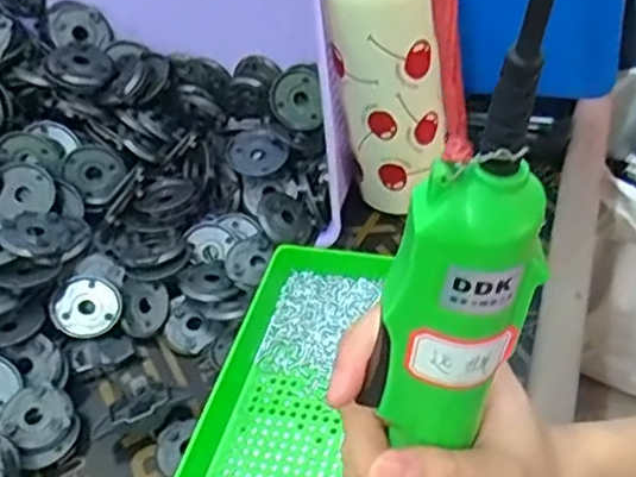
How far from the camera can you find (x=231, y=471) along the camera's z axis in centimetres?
42.6

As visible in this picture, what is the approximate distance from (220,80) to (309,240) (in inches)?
5.89

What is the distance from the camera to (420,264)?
0.197 metres

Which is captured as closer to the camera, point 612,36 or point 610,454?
point 610,454

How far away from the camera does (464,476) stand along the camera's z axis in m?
0.241

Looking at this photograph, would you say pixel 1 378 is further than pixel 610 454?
Yes

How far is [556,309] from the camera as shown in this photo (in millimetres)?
467

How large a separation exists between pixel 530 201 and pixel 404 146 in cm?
31.7

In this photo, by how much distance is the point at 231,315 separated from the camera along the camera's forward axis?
492 mm

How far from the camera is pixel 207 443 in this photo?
440 mm

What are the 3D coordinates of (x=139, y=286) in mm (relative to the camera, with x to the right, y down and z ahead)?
(-120, 35, 530)

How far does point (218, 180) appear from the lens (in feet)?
1.820

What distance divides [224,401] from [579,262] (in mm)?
253

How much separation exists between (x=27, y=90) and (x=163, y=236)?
152 mm

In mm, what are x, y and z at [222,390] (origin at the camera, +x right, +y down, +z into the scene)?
(-57, 96, 459)

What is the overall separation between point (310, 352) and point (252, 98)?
0.693 feet

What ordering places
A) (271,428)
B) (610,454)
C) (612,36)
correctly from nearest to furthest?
(610,454) → (271,428) → (612,36)

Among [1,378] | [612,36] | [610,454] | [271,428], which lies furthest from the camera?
[612,36]

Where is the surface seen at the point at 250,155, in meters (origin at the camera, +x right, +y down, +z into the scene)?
(-0.045, -0.058, 0.543)

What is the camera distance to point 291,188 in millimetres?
543

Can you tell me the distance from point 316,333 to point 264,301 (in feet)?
0.140

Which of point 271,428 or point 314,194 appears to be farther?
point 314,194

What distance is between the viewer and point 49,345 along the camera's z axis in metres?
0.497
